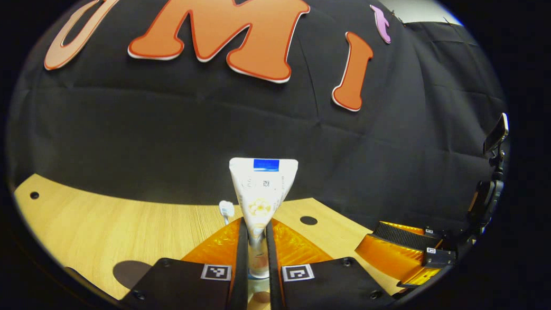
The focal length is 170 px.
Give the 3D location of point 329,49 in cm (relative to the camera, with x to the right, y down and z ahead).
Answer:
(16.7, -33.7, 38.1)

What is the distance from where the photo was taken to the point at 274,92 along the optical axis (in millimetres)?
378

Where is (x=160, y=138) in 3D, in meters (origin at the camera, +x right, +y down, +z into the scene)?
(-0.248, -0.038, 0.305)

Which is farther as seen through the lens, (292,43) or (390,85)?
(390,85)

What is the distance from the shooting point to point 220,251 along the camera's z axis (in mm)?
81

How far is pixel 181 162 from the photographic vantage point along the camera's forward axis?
0.354 m

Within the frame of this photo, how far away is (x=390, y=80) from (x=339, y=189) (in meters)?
0.495

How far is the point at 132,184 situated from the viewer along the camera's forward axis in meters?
0.315

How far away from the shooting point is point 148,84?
0.238 metres

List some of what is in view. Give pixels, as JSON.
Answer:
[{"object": "toothbrush", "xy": [226, 209]}]

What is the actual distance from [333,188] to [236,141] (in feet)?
1.406

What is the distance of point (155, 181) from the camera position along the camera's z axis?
342mm

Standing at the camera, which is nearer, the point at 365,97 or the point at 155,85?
the point at 155,85

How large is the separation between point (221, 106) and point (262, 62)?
0.489 ft

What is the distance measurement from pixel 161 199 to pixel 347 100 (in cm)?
64.7

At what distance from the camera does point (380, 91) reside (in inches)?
17.82

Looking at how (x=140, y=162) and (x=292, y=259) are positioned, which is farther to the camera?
(x=140, y=162)

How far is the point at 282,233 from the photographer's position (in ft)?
0.355
